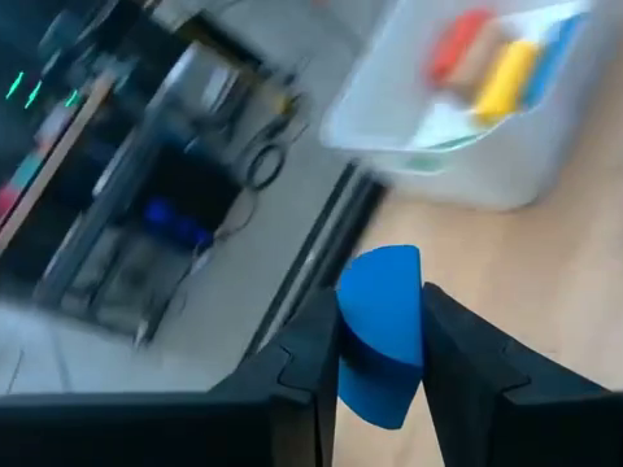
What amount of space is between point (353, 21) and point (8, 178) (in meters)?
2.352

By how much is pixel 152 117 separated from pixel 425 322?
273.5 cm

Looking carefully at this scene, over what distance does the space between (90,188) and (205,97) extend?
1.000 metres

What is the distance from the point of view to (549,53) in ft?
0.868

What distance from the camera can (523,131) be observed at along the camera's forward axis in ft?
0.727

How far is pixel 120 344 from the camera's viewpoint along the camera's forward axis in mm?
2556

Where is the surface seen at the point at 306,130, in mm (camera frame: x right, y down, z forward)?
(-21, -544, 2235)

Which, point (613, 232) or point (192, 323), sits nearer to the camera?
point (613, 232)

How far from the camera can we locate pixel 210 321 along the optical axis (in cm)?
201.1

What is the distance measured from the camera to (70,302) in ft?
8.363

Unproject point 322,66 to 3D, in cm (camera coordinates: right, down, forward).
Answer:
(6.6, -96.5, 244.0)

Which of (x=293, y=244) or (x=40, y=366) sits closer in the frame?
(x=293, y=244)

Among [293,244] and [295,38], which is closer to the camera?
[293,244]

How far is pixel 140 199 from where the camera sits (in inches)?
88.14

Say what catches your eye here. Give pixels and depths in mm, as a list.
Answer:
- blue cylinder block [379, 335]: 92 mm

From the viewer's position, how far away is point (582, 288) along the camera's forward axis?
216 millimetres

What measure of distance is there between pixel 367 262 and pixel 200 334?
204.5 cm

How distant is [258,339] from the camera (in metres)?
1.705
